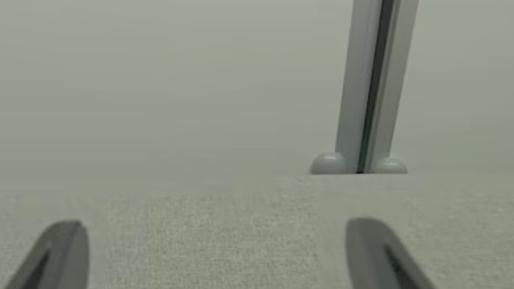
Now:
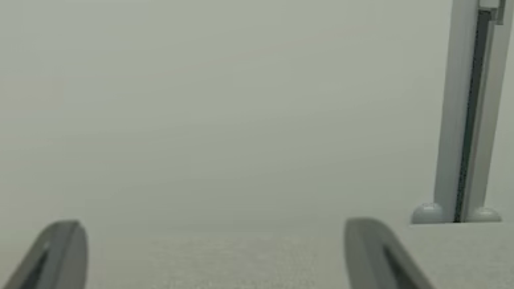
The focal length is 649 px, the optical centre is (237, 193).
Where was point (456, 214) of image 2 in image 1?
[359, 163]
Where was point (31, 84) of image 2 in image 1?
out of view
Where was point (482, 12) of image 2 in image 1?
out of view
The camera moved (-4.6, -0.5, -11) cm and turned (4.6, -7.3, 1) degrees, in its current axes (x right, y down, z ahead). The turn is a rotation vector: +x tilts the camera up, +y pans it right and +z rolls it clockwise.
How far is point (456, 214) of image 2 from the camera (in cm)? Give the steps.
Same point in image 1: (359, 163)
Lens distortion: small
With the camera's turn undone = (359, 163) rotated by (-4.6, 7.3, -1) degrees = (447, 212)
Shift in x = 447 - 456 = -9 px, too small to triangulate
Depth ≈ 86.0 cm
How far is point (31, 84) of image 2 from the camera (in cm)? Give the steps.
Same point in image 1: out of view, so can't triangulate
Depth ≈ 79.8 cm
